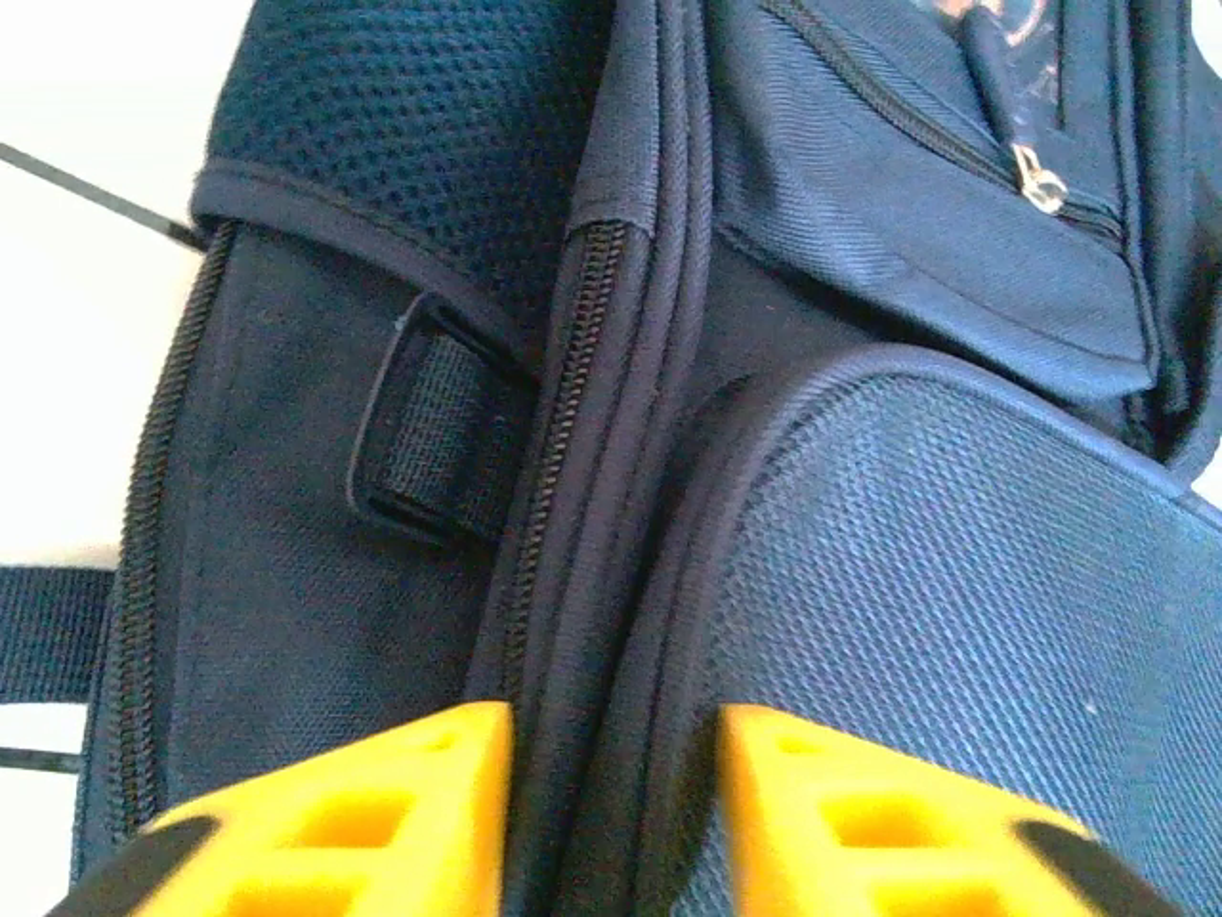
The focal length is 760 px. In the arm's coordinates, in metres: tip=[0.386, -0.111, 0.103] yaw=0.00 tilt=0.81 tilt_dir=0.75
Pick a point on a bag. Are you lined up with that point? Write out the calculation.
Bag: at (575, 405)
Going straight down, the gripper lands at: (618, 738)
Gap right in the image ≈ -0.002 m
Gap up in the image ≈ 0.042 m
Image right, in the arm's axes = (cos(yaw), sin(yaw)) = (cos(0.00), sin(0.00)) = (1.000, 0.000)
Image up, in the arm's axes = (-sin(yaw), cos(yaw)) = (0.000, 1.000)
Move = gap right * image right + gap up * image up = -0.002 * (1.000, 0.000) + 0.042 * (0.000, 1.000) = (-0.002, 0.042) m
Target = tip + move = (0.386, -0.111) + (-0.002, 0.042) = (0.384, -0.069) m
Distance to move = sqrt((-0.002)^2 + 0.042^2) = 0.042 m
Lined up (within 0.02 m)? 0.042 >= 0.02, so no
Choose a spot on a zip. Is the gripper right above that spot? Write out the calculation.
Zip: at (604, 237)
Going straight down, the gripper lands at: (618, 738)
Gap right in the image ≈ 0.004 m
Gap up in the image ≈ 0.067 m
Image right, in the arm's axes = (cos(yaw), sin(yaw)) = (cos(0.00), sin(0.00)) = (1.000, 0.000)
Image up, in the arm's axes = (-sin(yaw), cos(yaw)) = (0.000, 1.000)
Move = gap right * image right + gap up * image up = 0.004 * (1.000, 0.000) + 0.067 * (0.000, 1.000) = (0.004, 0.067) m
Target = tip + move = (0.386, -0.111) + (0.004, 0.067) = (0.390, -0.044) m
Distance to move = sqrt(0.004^2 + 0.067^2) = 0.067 m
Lined up (within 0.02 m)? 0.067 >= 0.02, so no
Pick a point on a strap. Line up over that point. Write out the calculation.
Strap: at (52, 606)
Going straight down, the gripper lands at: (618, 738)
Gap right in the image ≈ -0.056 m
Gap up in the image ≈ 0.011 m
Image right, in the arm's axes = (cos(yaw), sin(yaw)) = (cos(0.00), sin(0.00)) = (1.000, 0.000)
Image up, in the arm's axes = (-sin(yaw), cos(yaw)) = (0.000, 1.000)
Move = gap right * image right + gap up * image up = -0.056 * (1.000, 0.000) + 0.011 * (0.000, 1.000) = (-0.056, 0.011) m
Target = tip + move = (0.386, -0.111) + (-0.056, 0.011) = (0.330, -0.100) m
Distance to move = sqrt((-0.056)^2 + 0.011^2) = 0.057 m
Lined up already (within 0.02 m)? 0.057 >= 0.02, so no
